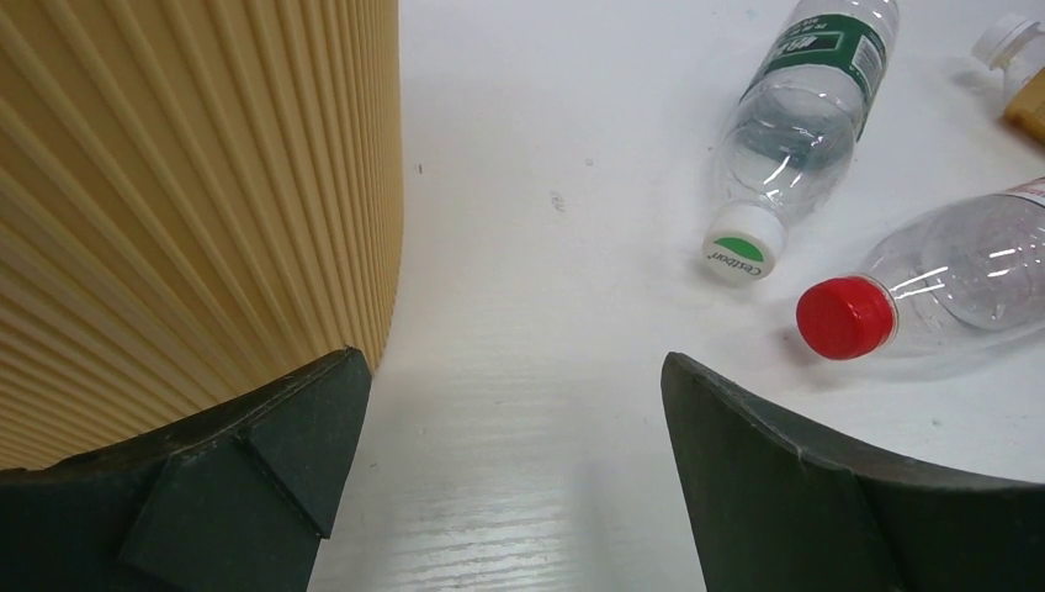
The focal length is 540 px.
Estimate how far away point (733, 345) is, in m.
0.24
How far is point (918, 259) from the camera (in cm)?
22.1
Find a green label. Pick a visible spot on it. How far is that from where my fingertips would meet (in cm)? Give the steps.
Where the fingertips would meet: at (512, 361), depth ≈ 14.9 cm
Green label: at (828, 40), depth ≈ 27.4 cm
Forward = object depth − fingertip depth = 27.4 − 14.9 = 12.5 cm
Right of the fingertips ≈ 16.0 cm
Down from the fingertips ≈ -15.2 cm
Total distance = √(forward² + right² + down²) = √(12.5² + 16.0² + (-15.2)²) = 25.4 cm
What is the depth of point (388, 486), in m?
0.19
